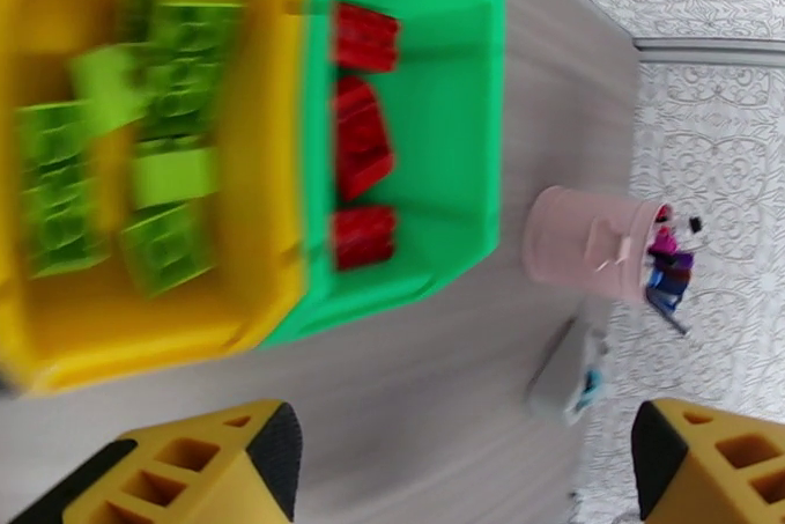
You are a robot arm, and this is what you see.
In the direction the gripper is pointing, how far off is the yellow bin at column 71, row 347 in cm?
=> 3.2cm.
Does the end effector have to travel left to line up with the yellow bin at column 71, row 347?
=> Yep.
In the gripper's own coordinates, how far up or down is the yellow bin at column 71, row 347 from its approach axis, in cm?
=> Down: 2.3cm.
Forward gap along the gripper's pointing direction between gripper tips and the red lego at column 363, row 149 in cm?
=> 18.3cm.
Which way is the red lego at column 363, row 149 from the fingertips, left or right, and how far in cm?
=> Left: 4.8cm.
